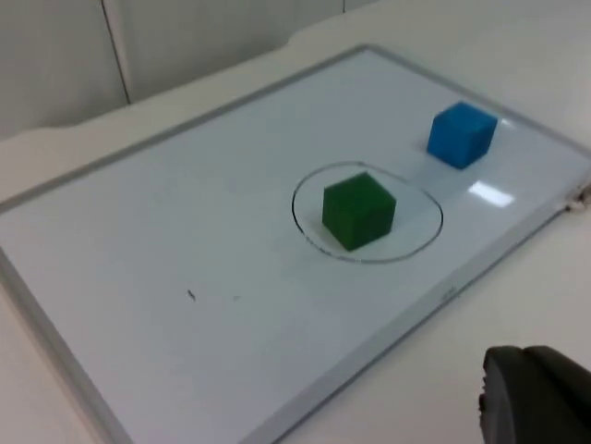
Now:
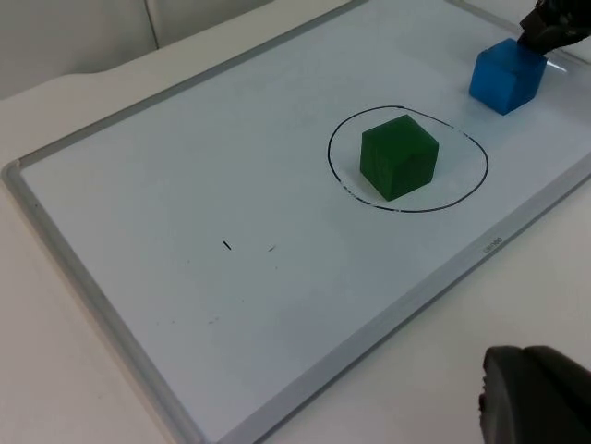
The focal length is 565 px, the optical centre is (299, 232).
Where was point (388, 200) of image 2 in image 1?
[349, 251]
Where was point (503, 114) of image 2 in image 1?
[460, 168]
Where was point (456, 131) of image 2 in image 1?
[414, 186]
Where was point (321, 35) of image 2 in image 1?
[287, 95]
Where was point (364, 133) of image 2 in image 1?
[326, 189]
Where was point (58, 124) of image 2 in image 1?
[26, 177]
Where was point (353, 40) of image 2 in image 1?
[317, 99]
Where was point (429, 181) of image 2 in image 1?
[388, 233]
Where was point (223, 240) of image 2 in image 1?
[188, 290]
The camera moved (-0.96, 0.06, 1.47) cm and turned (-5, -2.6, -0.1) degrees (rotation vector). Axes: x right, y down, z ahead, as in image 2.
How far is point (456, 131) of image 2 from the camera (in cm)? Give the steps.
Match in image 1: (414, 186)
Lens distortion: small
Without the rotation = (414, 186) rotated by (5, 2.6, 0.1) degrees = (443, 135)
Shift in x = 443 - 456 = -13 px
Pixels from centre = 443 - 299 = 144 px
Depth = (focal length × move right - pixels from centre × move ahead) / shift = (565 × (-0.96) - 144 × 1.47) / (-13) = (-542.4 - 211.68) / (-13) = -754.08 / (-13) = 58.0 cm
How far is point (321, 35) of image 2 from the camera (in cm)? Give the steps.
Match in image 1: (287, 95)
Lens distortion: small
Without the rotation = (287, 95) rotated by (5, 2.6, 0.1) degrees = (313, 42)
Shift in x = 313 - 321 = -8 px, too small to triangulate
Estimated depth ≈ 72.2 cm
